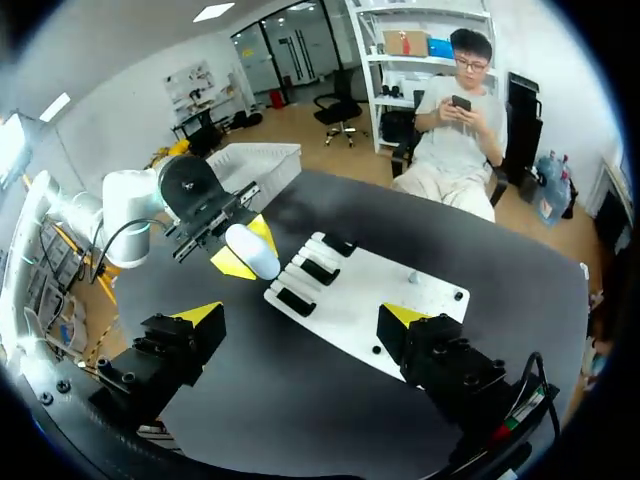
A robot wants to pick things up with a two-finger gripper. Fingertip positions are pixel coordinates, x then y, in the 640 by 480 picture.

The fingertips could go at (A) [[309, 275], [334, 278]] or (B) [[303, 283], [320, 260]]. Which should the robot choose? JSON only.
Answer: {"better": "B", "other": "too_narrow"}

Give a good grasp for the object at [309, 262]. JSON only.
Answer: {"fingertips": [[313, 287], [328, 266]]}

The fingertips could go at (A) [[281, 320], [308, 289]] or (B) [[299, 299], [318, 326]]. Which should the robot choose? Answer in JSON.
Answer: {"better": "A", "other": "slips"}

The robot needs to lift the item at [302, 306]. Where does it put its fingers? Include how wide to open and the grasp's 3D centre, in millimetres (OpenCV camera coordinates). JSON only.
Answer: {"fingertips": [[291, 318], [308, 296]], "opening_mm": 43, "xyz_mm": [-13, 112, 306]}

